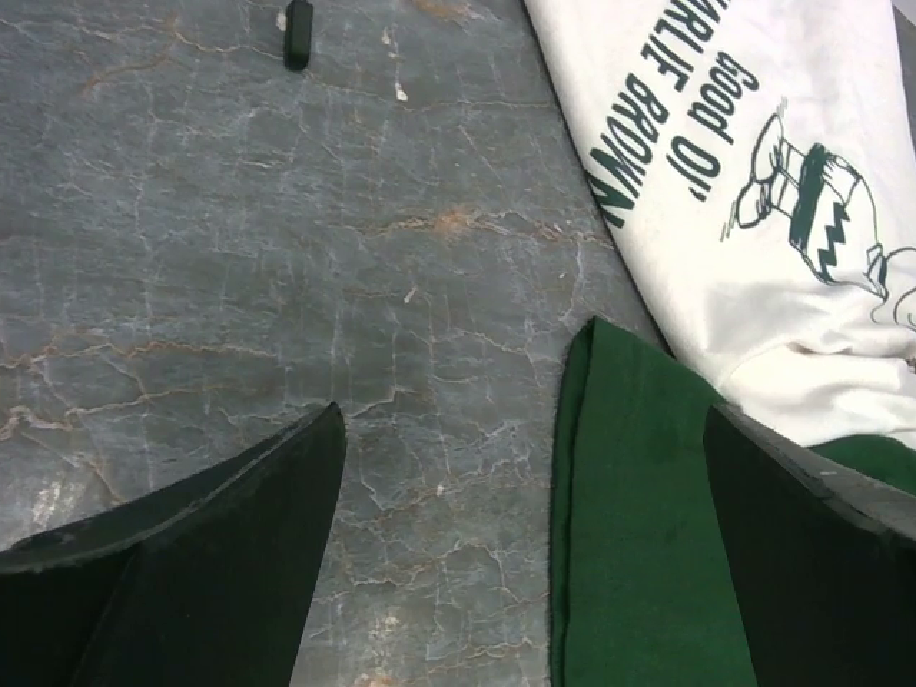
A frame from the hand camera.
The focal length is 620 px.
- Tell me the sideways distance I'd have to cover to line up with the green fabric at (646,619).
- Right: 48 millimetres.
